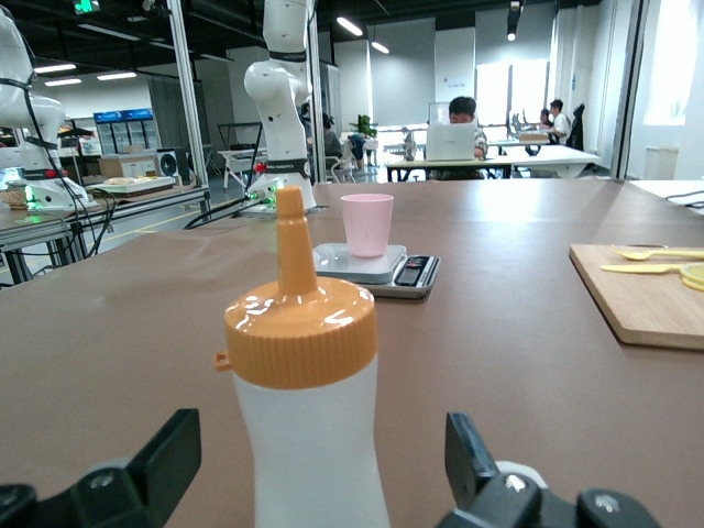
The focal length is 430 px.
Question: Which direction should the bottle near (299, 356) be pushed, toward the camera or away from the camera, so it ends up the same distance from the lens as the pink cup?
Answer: Away from the camera

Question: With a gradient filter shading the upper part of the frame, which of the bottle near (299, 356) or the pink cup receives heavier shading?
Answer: The pink cup

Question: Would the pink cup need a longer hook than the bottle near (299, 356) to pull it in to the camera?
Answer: Yes

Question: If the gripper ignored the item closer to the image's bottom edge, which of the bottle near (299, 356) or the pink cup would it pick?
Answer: The pink cup

